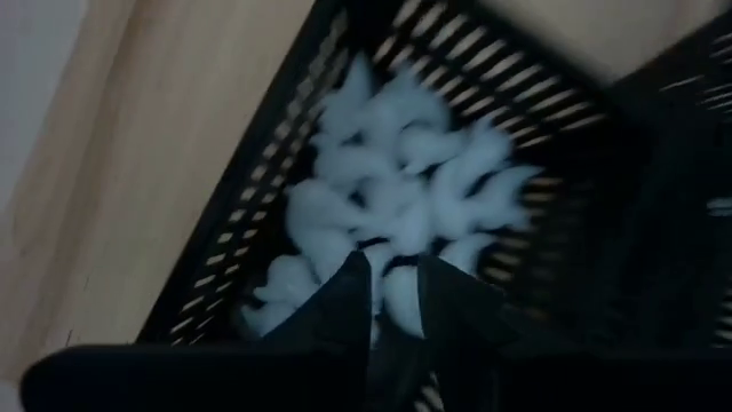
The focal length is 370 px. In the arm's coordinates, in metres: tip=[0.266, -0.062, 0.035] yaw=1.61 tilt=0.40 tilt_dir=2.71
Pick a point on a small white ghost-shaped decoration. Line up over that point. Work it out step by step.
Small white ghost-shaped decoration: at (291, 287)
Going straight down, the gripper lands at: (380, 260)
Offset right in the image ≈ -0.032 m
Offset up in the image ≈ -0.009 m
Image right, in the arm's axes = (cos(yaw), sin(yaw)) = (cos(1.61), sin(1.61)) = (-0.039, 0.999)
Image up, in the arm's axes = (-sin(yaw), cos(yaw)) = (-0.999, -0.039)
Move = offset right × image right + offset up × image up = -0.032 × (-0.039, 0.999) + (-0.009) × (-0.999, -0.039) = (0.010, -0.032) m
New position = tip + move = (0.266, -0.062) + (0.010, -0.032) = (0.276, -0.094) m
Length of the move = √(0.010² + (-0.032)²) = 0.034 m
Lined up already (within 0.02 m)? 0.034 ≥ 0.02, so no
